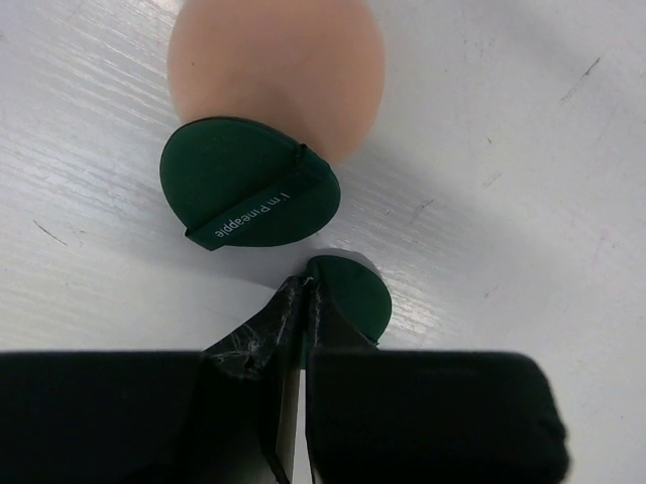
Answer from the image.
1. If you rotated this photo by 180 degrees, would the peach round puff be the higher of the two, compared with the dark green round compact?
No.
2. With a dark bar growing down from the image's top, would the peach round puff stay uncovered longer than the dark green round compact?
No.
